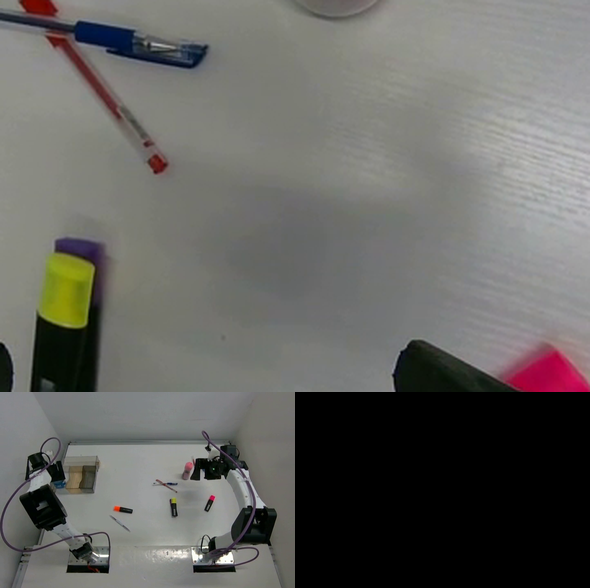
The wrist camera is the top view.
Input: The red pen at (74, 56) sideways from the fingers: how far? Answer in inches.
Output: Relative to the jaws, the side-to-side position of the red pen at (74, 56) is 2.6 in to the left.
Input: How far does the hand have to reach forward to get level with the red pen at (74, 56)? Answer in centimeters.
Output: Counting only the direction the gripper points, the red pen at (74, 56) is ahead of the jaw tips by 21.2 cm.
